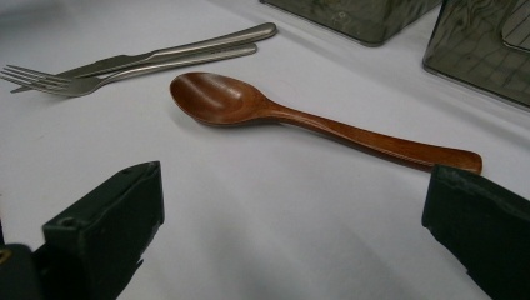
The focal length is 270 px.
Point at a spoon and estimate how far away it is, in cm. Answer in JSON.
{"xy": [219, 100], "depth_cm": 17.1}
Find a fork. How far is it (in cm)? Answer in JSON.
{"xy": [54, 84], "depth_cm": 22.1}
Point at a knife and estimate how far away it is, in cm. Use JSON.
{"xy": [261, 31], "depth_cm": 23.1}
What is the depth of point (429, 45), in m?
0.175
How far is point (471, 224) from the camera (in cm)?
7.3
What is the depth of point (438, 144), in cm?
14.3
